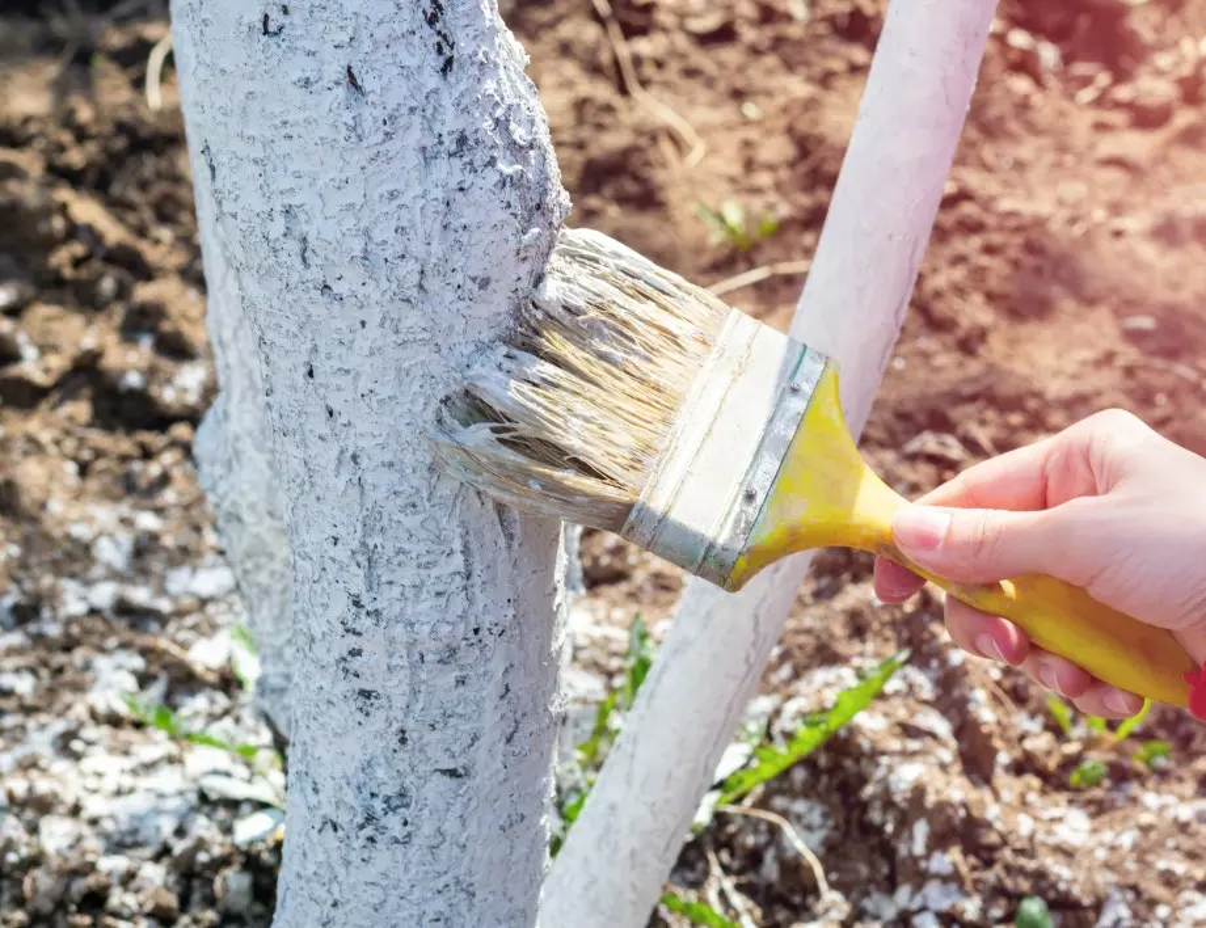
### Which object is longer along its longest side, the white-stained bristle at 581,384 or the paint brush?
The paint brush is the bigger object.

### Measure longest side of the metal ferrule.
Approximately 6.9 cm.

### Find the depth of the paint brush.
Depth: 52.0 cm.

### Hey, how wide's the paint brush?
7.0 cm

